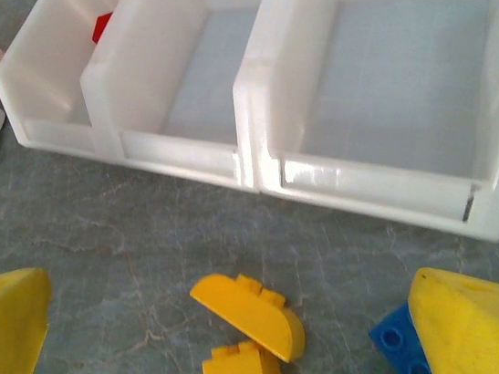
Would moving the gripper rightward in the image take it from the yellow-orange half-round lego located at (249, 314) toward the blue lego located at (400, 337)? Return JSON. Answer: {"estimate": "yes"}
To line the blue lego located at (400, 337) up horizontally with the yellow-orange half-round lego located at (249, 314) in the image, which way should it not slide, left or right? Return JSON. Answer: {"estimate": "right"}
